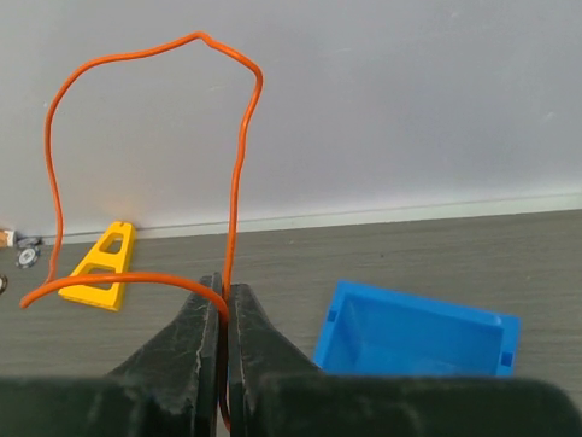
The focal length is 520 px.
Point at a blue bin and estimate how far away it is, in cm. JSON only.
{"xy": [395, 333], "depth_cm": 50.3}
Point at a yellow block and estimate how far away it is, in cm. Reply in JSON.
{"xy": [105, 261], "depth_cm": 71.7}
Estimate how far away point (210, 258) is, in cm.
68.2
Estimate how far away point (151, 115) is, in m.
0.566
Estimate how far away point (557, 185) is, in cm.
58.1
